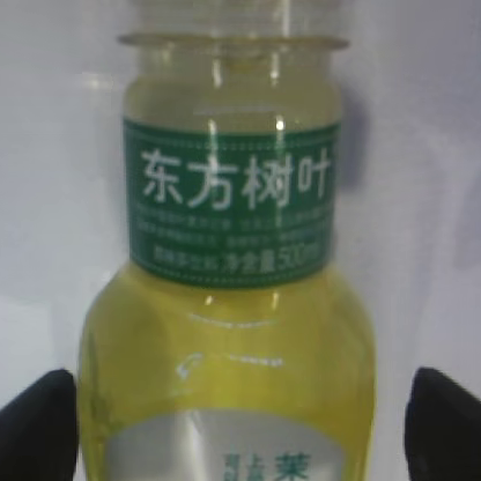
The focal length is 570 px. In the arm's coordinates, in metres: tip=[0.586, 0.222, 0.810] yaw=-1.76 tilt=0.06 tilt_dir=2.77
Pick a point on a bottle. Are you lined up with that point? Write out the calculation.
Bottle: at (226, 372)
Spot straight below the gripper: (241, 408)
Gap right in the image ≈ -0.003 m
Gap up in the image ≈ 0.022 m
Image right, in the arm's axes = (cos(yaw), sin(yaw)) = (cos(-1.76), sin(-1.76)) = (-0.188, -0.982)
Image up, in the arm's axes = (-sin(yaw), cos(yaw)) = (0.982, -0.188)
Move = gap right · image right + gap up · image up = -0.003 · (-0.188, -0.982) + 0.022 · (0.982, -0.188) = (0.022, -0.001) m
Goal = tip + move = (0.586, 0.222) + (0.022, -0.001) = (0.608, 0.221) m
Length of the move = √(0.022² + (-0.001)²) = 0.022 m
Lined up (within 0.02 m)? 0.022 ≥ 0.02, so no
